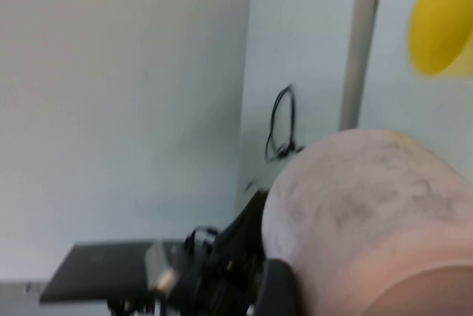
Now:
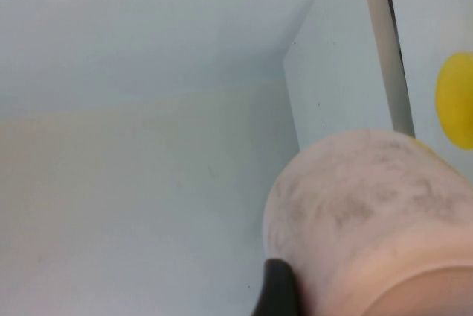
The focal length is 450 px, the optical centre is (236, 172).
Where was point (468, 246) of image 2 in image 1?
moved
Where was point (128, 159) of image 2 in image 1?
[53, 35]
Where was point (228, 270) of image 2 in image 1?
[139, 182]
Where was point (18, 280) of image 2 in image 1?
out of view
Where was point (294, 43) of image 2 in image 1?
out of view
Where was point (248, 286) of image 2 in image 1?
[156, 202]
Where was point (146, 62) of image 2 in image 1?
out of view
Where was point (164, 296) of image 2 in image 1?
[64, 192]
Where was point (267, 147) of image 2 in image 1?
[209, 65]
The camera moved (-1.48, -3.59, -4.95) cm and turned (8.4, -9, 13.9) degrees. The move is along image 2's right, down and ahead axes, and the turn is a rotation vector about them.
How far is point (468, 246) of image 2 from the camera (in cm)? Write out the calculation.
Match in image 1: it moved, so can't triangulate
Estimated depth ≈ 8.8 cm
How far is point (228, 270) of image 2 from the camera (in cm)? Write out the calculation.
Match in image 1: (139, 182)
Lens distortion: small
With the camera's turn undone = (139, 182) rotated by (-8.4, 9, -13.9) degrees = (223, 262)
Disparity in y = 262 - 270 = -8 px, too small to triangulate
Estimated depth ≈ 139.7 cm
